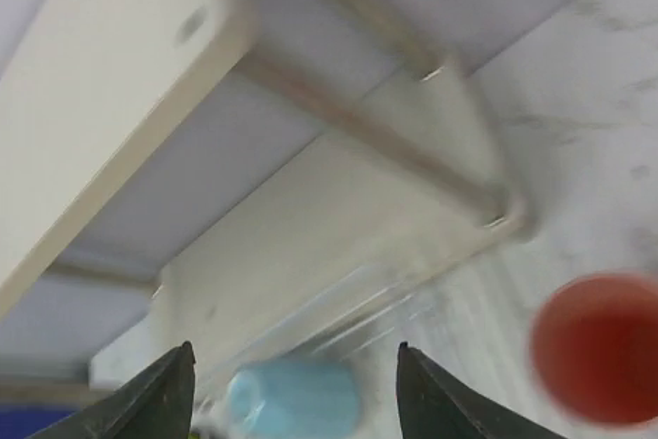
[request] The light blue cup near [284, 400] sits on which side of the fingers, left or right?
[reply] left
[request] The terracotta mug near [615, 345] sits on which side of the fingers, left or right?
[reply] right
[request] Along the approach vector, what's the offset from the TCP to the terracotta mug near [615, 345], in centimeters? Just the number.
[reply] 14.2
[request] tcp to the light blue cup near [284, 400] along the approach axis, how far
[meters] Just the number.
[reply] 0.165
